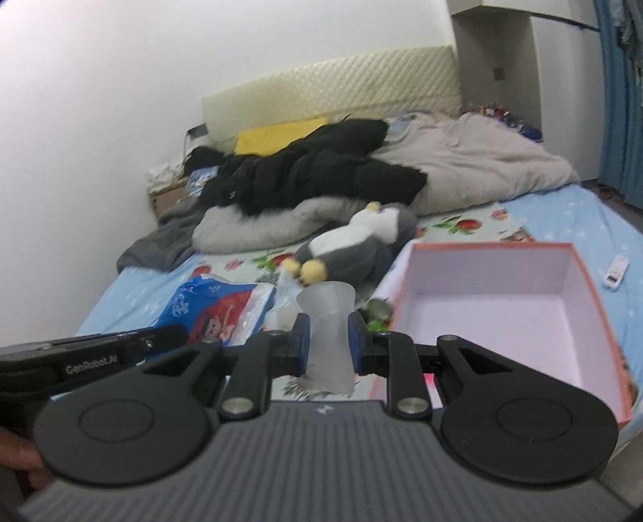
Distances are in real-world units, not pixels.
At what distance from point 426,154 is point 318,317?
0.967 metres

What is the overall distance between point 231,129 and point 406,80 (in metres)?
1.262

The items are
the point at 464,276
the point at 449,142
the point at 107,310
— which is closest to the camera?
the point at 464,276

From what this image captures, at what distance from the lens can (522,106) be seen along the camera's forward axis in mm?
1587

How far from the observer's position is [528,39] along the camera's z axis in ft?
3.888

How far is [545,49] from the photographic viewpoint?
3.788 feet

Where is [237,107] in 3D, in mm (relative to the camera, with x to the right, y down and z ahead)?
(-630, -991, 1864)

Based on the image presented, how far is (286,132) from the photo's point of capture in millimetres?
1824

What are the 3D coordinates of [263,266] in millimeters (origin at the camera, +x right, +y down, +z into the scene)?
(-168, 47, 769)

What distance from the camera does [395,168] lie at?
737 mm

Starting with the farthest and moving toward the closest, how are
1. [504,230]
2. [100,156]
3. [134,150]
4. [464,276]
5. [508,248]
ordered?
[134,150], [100,156], [504,230], [464,276], [508,248]

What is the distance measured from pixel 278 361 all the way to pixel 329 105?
2028mm

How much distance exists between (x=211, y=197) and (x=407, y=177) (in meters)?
0.767

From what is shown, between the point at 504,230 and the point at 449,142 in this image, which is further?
the point at 449,142

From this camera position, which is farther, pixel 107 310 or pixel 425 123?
pixel 425 123

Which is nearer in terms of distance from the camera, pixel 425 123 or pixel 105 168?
pixel 425 123

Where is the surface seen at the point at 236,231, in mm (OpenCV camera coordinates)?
(-278, -52, 888)

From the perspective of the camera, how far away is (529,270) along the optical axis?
446 mm

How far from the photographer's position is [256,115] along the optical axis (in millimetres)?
1881

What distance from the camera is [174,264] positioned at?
2.881ft

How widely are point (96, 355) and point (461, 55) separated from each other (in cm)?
231.7

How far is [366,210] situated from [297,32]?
1736 millimetres

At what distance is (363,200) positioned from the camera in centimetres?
78.2
